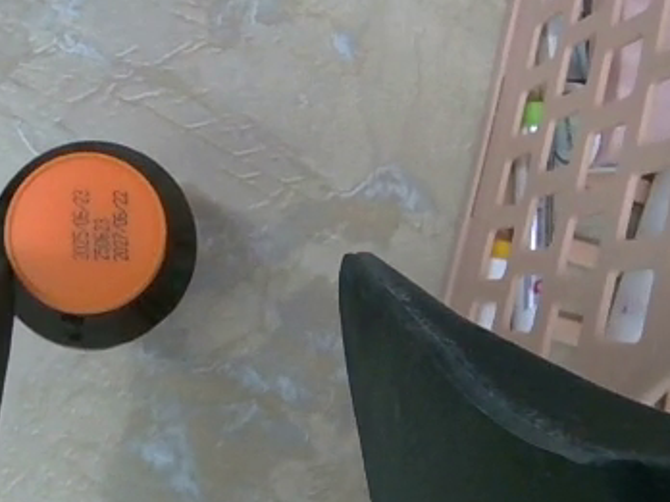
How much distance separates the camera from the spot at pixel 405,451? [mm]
112
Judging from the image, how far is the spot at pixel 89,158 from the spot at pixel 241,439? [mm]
125
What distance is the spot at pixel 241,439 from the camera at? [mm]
242
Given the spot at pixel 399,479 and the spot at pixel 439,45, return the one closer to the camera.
spot at pixel 399,479
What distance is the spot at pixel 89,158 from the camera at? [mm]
139
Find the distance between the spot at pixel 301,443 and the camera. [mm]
246
